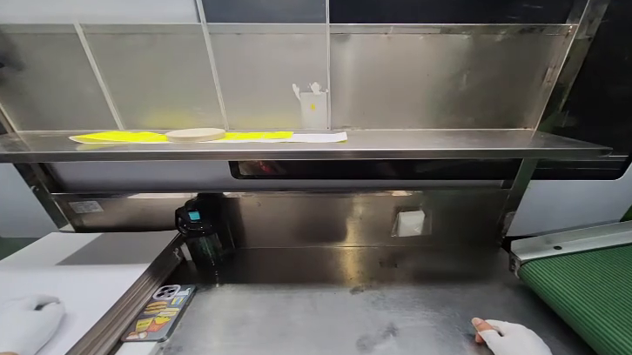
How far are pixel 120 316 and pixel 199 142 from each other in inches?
17.09

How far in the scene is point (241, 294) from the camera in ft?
1.968

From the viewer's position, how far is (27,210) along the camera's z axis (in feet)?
2.587

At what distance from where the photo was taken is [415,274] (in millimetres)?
675

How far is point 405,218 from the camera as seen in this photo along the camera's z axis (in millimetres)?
697

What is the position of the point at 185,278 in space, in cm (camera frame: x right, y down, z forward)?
(-34.8, 35.8, 74.7)

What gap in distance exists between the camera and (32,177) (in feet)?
2.417

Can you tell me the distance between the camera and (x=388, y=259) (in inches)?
27.82

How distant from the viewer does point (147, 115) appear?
0.641 m

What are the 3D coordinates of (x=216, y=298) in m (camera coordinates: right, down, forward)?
(-0.216, 0.347, 0.596)

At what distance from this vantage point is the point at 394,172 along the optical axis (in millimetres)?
1373

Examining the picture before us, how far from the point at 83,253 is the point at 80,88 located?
10.718ft

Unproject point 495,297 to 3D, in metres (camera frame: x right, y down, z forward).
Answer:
(0.400, 0.350, 0.566)

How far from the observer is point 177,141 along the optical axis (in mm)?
535
